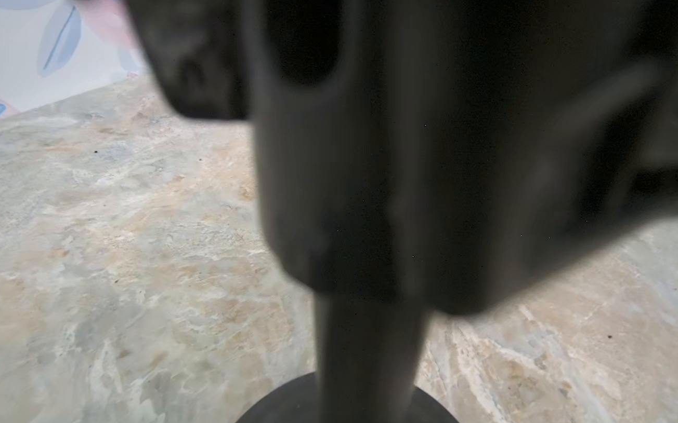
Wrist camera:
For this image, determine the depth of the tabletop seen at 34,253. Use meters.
Around 0.232 m
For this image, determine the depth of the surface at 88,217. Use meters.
Around 0.260 m
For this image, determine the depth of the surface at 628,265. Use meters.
Around 0.215 m
